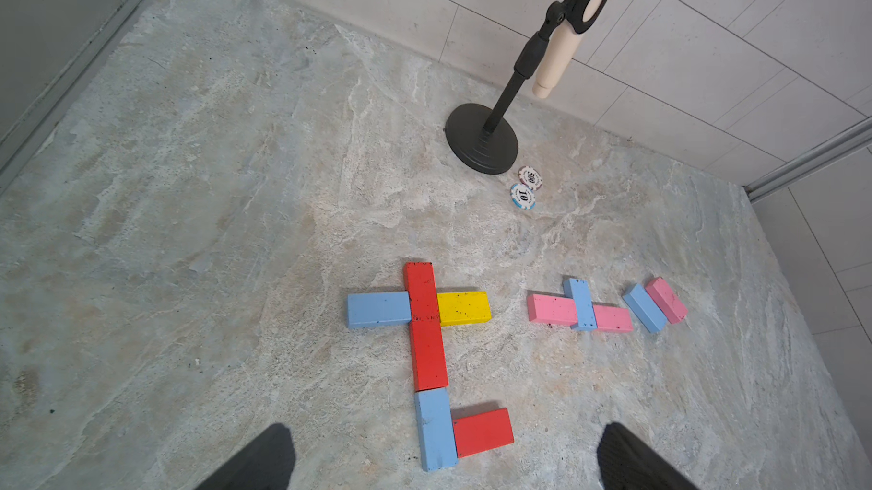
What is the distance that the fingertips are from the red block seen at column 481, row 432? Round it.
23 cm
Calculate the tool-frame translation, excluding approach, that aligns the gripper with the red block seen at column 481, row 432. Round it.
3 cm to the right, 19 cm down
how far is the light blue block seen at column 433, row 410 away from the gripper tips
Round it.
21 cm
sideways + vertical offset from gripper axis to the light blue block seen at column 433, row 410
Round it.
1 cm to the left, 16 cm down
